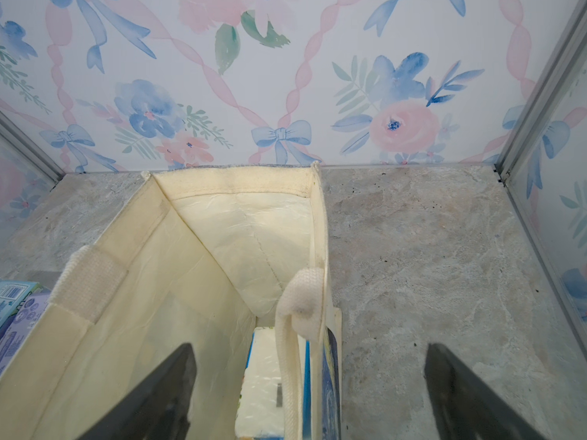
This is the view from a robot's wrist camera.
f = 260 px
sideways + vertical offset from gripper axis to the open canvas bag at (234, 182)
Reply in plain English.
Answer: 7.2 cm left and 0.7 cm up in the tool frame.
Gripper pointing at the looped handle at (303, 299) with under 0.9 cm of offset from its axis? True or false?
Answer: false
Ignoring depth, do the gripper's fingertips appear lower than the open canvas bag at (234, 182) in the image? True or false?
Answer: True.
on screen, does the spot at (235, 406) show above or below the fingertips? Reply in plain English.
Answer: The spot at (235, 406) appears below the fingertips in the picture.
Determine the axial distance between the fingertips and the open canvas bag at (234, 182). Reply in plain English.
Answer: Around 14.7 cm forward.
